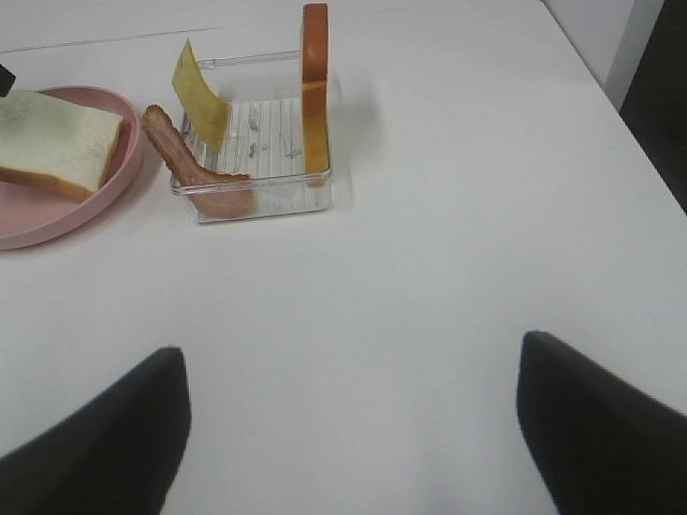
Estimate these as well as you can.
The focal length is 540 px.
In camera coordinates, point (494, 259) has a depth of 42 cm.
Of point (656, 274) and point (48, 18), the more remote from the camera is point (48, 18).
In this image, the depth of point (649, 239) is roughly 42 cm.
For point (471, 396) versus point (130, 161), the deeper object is point (130, 161).
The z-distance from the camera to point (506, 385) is 35 cm.
